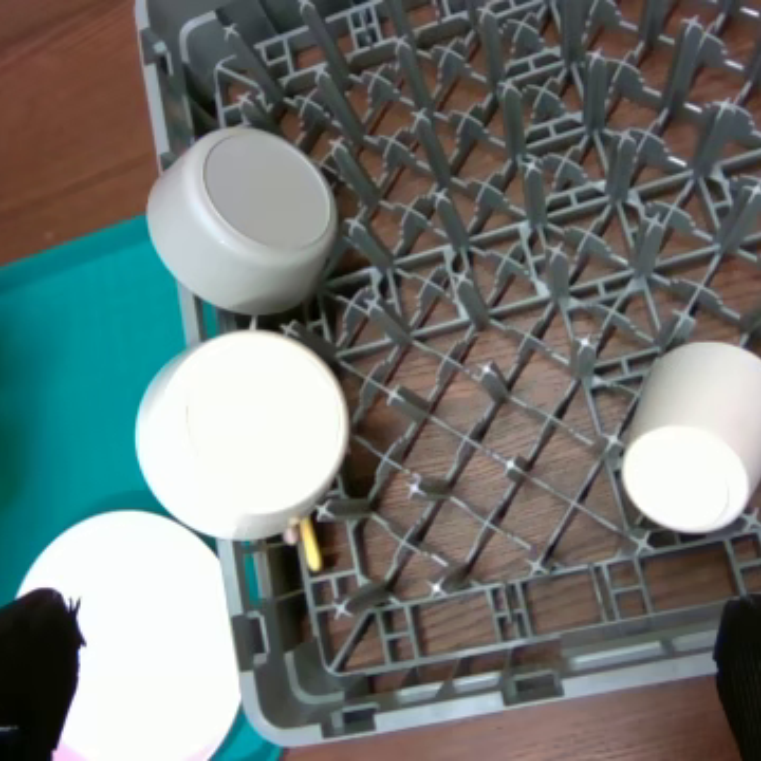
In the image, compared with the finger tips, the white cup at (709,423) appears higher.
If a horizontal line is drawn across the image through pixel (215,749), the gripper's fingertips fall above it.
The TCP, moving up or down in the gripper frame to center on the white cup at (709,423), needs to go 3 in down.
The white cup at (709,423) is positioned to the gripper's right.
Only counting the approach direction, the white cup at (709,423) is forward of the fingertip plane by 8 in.
